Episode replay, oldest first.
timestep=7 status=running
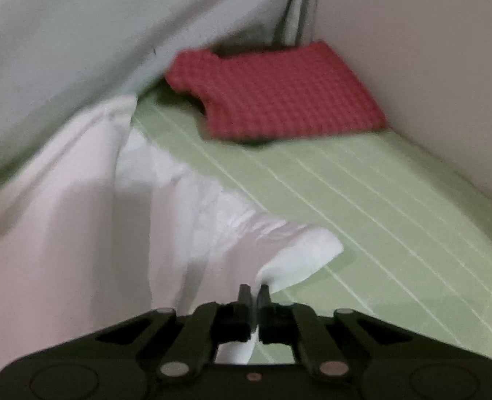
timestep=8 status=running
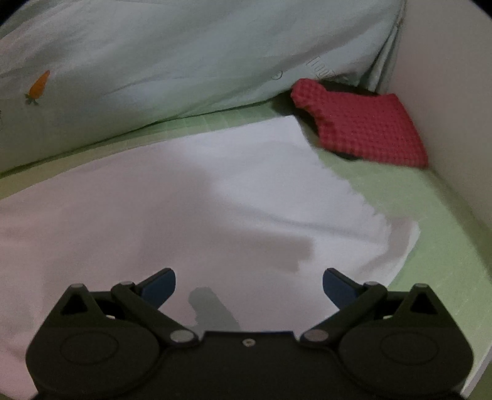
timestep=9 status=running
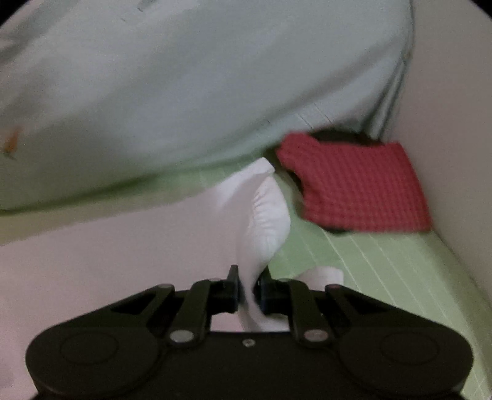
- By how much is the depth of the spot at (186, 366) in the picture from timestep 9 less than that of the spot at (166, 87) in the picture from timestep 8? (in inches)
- 10.3in.
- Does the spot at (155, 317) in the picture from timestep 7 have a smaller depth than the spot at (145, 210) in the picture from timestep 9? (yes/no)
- Yes.
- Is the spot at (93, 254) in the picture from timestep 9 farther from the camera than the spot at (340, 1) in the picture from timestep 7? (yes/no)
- No.
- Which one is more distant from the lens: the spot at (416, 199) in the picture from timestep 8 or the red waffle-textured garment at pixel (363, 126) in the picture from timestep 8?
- The red waffle-textured garment at pixel (363, 126) in the picture from timestep 8.
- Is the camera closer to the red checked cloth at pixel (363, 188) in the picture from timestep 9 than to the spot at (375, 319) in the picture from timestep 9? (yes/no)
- No.
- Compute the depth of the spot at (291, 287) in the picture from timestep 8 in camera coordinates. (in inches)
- 7.5in.
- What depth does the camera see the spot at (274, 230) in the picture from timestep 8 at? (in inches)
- 9.2in.
